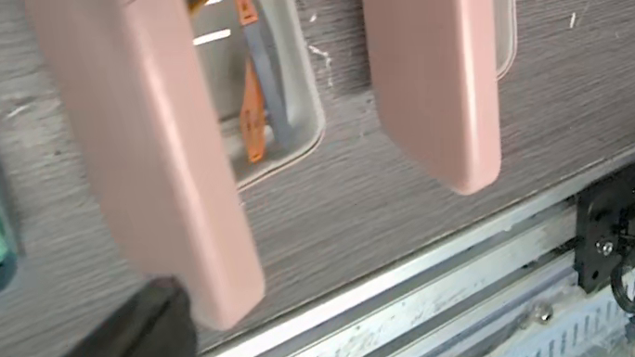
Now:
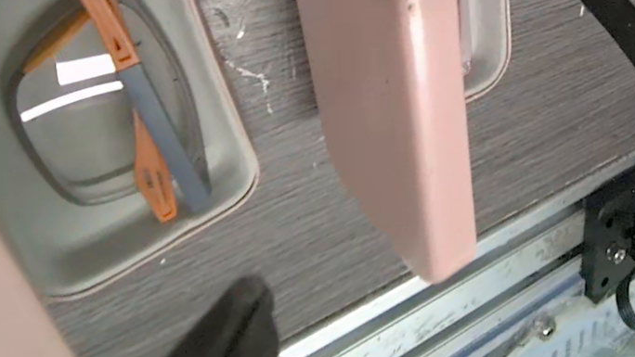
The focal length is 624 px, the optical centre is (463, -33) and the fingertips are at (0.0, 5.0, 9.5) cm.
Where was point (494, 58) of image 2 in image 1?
[503, 53]
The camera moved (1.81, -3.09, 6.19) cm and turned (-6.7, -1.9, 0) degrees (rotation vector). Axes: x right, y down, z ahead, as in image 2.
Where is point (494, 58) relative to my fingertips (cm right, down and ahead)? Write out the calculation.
Match in image 1: (503, 53)
Lens distortion: small
With the camera's turn undone = (503, 53) rotated by (6.7, 1.9, 0) degrees = (523, -20)
Shift in y = -20 - 58 = -78 px
Pixels from centre = -20 - (-33) = 13 px
Depth = (focal length * move down - pixels from centre * move ahead) / shift = (624 * (-3.09) - 13 * 6.19) / (-78) = (-1928.16 - 80.47) / (-78) = -2008.63 / (-78) = 25.8 cm
Right of the camera ~ 1.3 cm
Down from the camera ~ 3.5 cm
Offset = (right, down, depth) - fingertips = (1.3, 3.5, 25.8) - (0.0, 5.0, 9.5) = (1.3, -1.5, 16.3) cm
Would closing now pinch that exact spot? no
